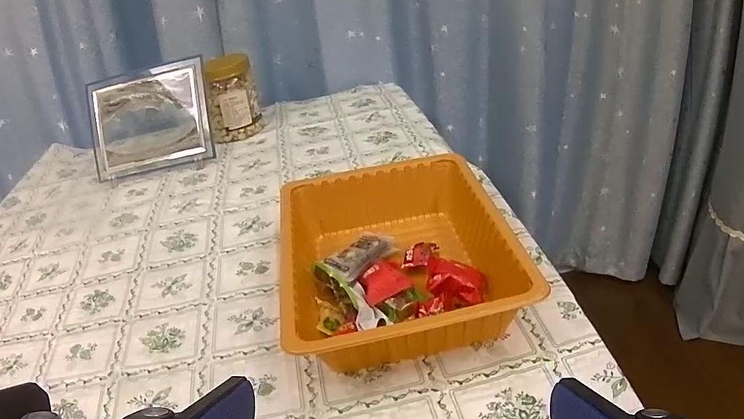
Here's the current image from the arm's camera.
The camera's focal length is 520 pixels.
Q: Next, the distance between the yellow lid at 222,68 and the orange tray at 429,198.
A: About 460mm.
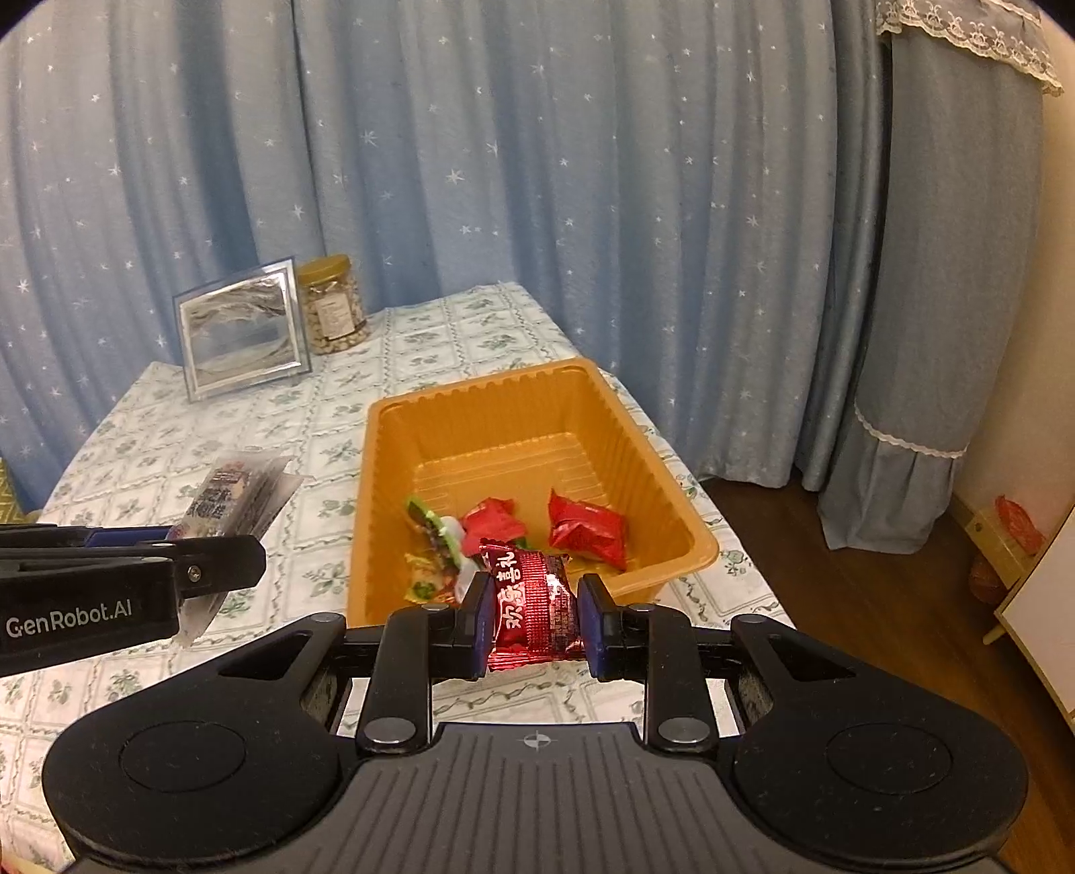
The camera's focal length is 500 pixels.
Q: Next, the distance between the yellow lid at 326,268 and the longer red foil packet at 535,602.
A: About 701mm.
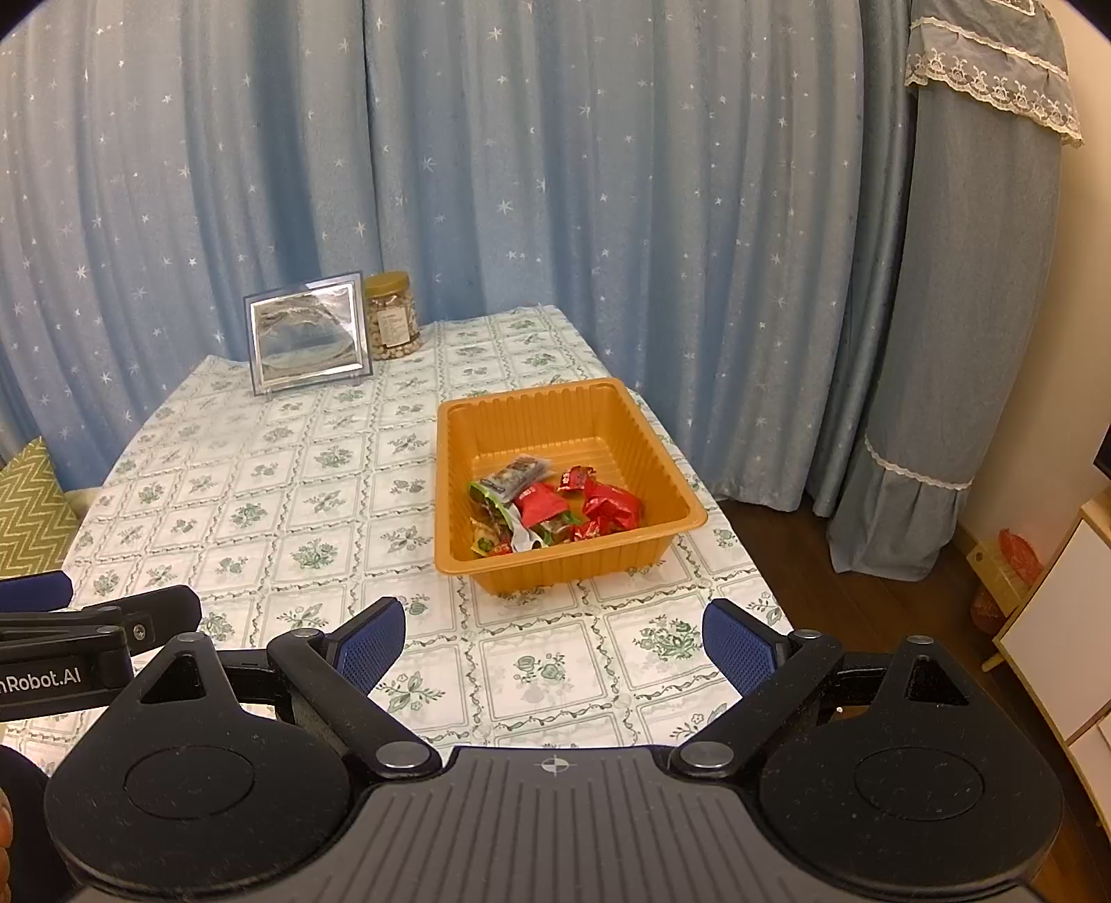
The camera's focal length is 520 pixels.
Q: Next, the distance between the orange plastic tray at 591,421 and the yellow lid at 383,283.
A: About 467mm.
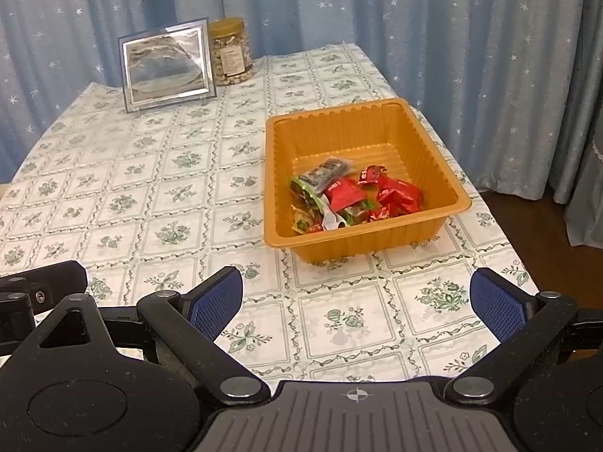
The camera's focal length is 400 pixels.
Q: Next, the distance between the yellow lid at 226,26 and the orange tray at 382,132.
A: About 465mm.
